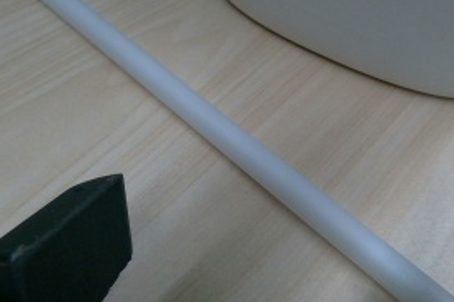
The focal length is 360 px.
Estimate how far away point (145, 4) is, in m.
0.18
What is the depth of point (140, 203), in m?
0.12
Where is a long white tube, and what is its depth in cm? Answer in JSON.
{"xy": [401, 277], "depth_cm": 11.1}
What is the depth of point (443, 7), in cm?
12.5
